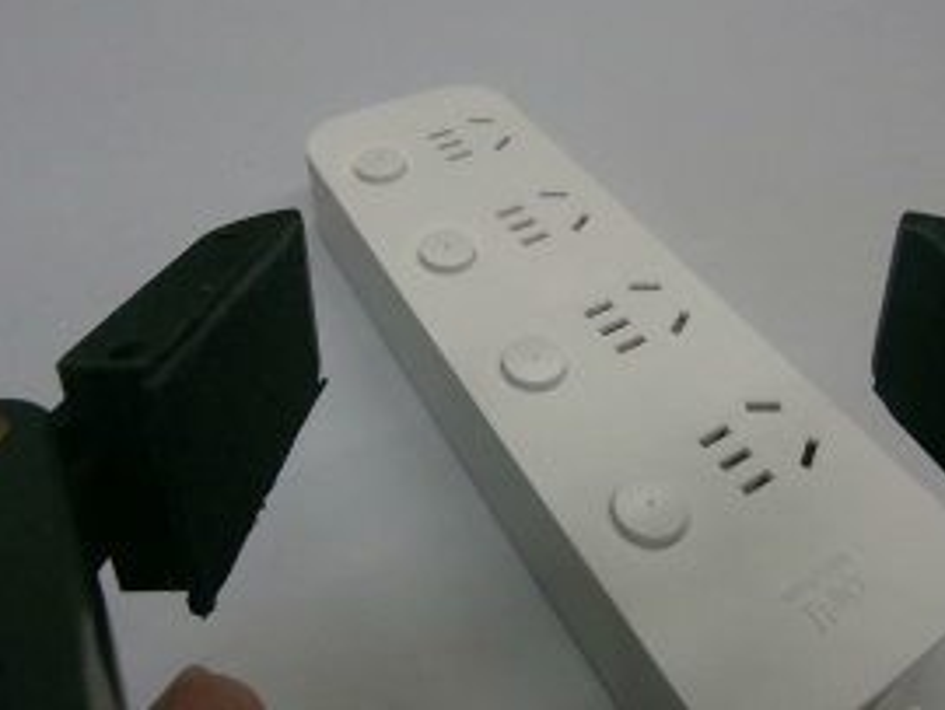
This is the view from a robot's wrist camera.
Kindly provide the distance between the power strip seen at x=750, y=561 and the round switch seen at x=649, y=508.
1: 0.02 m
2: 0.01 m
1
